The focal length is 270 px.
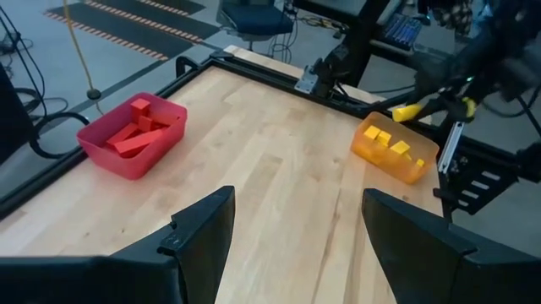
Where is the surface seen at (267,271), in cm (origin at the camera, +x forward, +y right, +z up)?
(44.0, -0.9, -18.8)

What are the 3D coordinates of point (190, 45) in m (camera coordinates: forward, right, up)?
(3.007, -0.908, 1.212)

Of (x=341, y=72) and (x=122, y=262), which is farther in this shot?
(x=341, y=72)

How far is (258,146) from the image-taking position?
2.135 ft

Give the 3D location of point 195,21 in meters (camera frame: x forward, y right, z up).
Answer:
(3.487, -0.989, 1.711)

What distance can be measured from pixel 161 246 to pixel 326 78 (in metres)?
0.801

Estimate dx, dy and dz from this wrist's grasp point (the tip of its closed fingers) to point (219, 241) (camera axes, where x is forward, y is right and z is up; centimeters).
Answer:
(-2.4, -2.7, -0.8)

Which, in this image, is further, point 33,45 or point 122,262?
point 33,45

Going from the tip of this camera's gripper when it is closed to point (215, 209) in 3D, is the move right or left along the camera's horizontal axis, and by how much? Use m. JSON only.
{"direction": "left", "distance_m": 0.028}

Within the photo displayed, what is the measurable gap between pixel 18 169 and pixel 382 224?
6.563 ft

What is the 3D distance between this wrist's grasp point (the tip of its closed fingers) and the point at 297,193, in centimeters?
46.5

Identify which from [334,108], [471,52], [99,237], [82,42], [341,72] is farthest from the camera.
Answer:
[82,42]

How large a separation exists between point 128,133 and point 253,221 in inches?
12.94

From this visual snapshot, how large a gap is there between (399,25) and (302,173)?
1110mm

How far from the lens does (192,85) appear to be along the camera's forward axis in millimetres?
783

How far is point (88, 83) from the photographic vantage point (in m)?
2.171

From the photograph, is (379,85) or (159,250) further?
(379,85)

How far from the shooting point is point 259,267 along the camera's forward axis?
44.3 cm

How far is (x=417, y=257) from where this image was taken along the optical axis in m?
0.072

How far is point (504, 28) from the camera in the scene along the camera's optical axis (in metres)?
0.453

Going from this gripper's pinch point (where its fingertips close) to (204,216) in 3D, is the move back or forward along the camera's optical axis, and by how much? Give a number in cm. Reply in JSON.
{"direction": "back", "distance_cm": 3.1}

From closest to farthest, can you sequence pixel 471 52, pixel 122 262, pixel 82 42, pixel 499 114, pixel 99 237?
pixel 122 262 < pixel 99 237 < pixel 471 52 < pixel 82 42 < pixel 499 114

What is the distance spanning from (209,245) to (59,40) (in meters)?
3.368

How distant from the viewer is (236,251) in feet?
1.494

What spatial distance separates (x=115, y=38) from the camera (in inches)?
111.17

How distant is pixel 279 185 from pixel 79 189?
1.214ft

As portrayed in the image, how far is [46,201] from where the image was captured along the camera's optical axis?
458 mm
